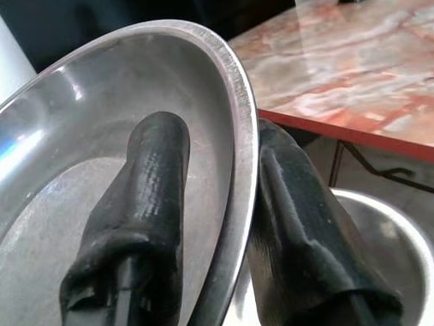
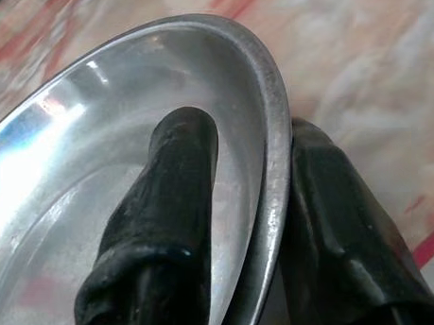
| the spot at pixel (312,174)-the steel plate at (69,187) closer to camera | The spot at pixel (312,174) |
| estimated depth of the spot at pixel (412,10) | 15.1 cm |
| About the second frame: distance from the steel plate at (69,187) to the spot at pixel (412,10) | 17.4 cm |
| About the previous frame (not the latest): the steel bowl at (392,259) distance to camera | 21.5 cm |
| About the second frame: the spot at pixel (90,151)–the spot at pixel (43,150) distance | 3.0 cm |
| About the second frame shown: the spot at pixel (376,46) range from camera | 14.8 cm |
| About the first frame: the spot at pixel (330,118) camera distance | 43.1 cm |
